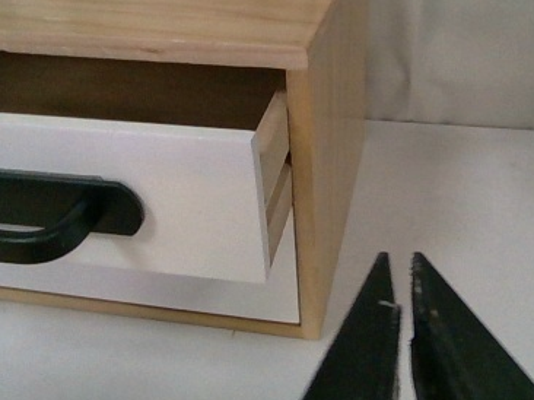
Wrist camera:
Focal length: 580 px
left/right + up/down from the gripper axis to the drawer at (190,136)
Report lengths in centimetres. The alignment correction needed for the drawer at (190,136) in the gripper's own frame is 6.9cm to the left and 5.0cm down.
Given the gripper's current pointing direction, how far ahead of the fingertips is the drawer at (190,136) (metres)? Still 0.130m.
